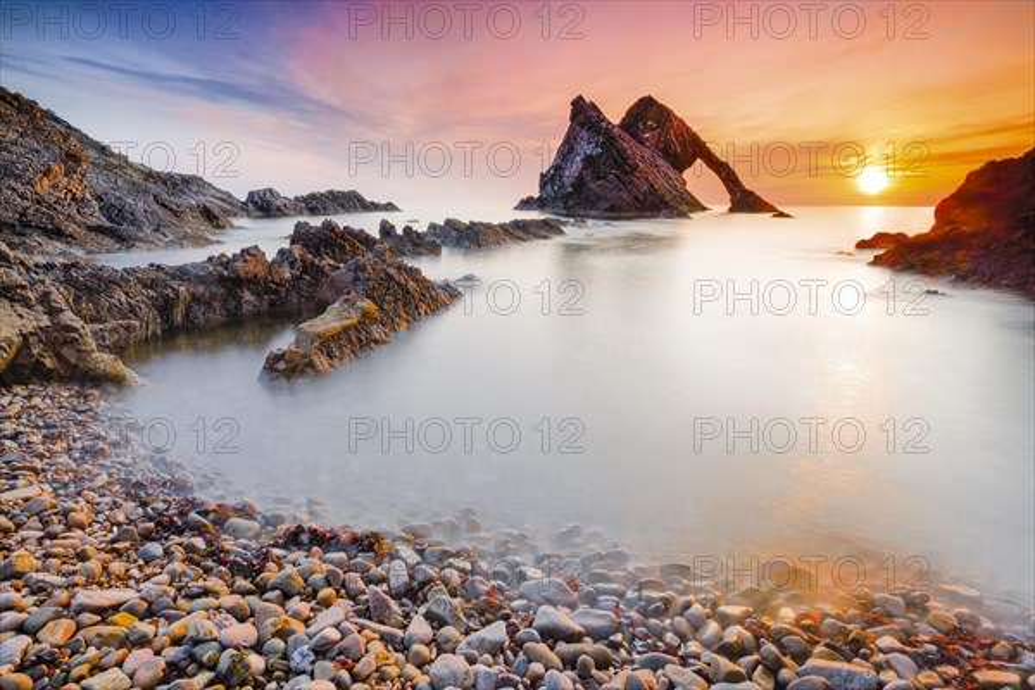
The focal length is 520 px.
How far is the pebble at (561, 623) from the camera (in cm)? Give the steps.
Opposite edges: (534, 617), (584, 634)
Real size ≈ 29.0 cm
Size in pixels = √((584 - 534)² + (634 - 617)²) = 53 px
Depth = focal length · real size / size in pixels = 520 · 29.0 / 53 = 284.5 cm
